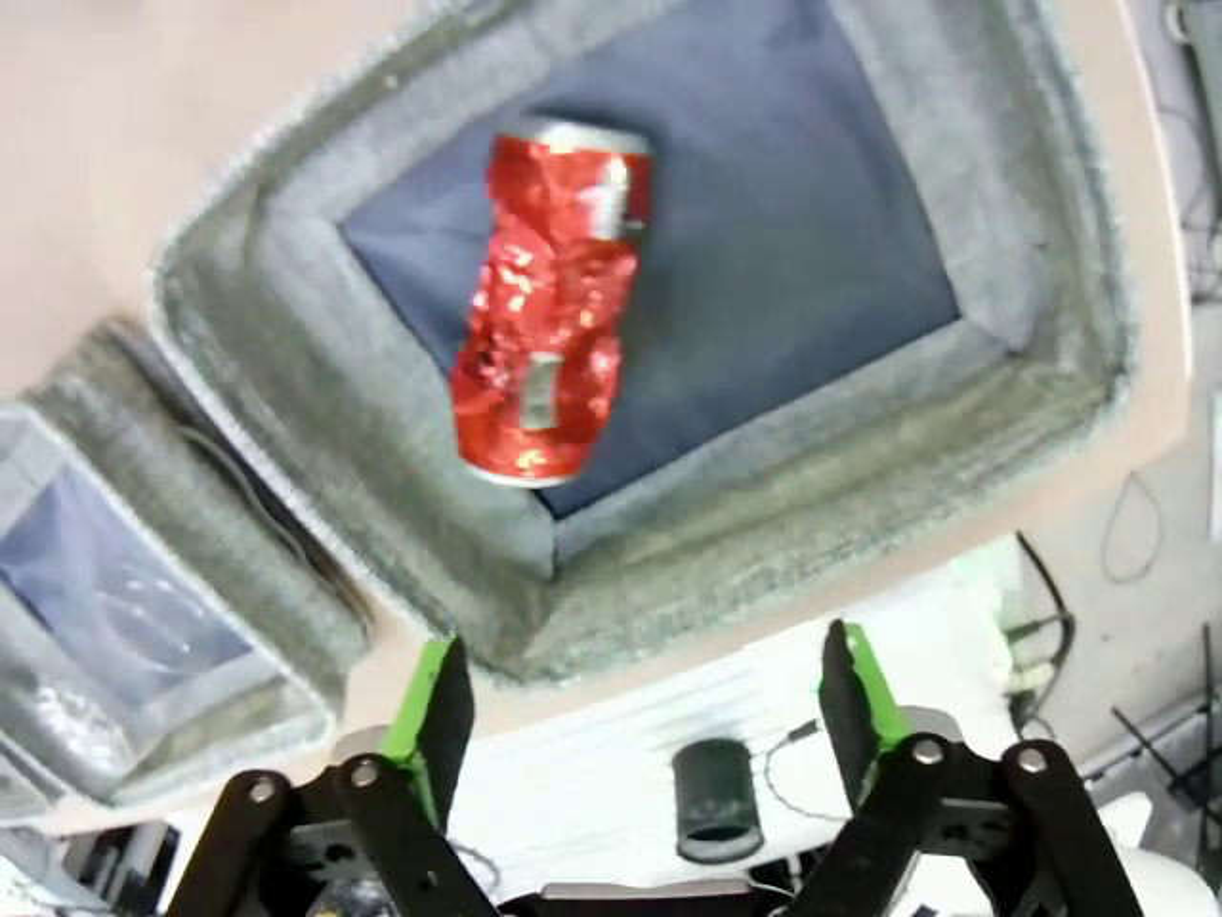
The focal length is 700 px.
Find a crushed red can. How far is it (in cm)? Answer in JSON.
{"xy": [537, 367], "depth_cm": 23.6}
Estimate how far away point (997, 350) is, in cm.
26.6
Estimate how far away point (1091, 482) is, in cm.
31.8
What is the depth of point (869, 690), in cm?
10.9
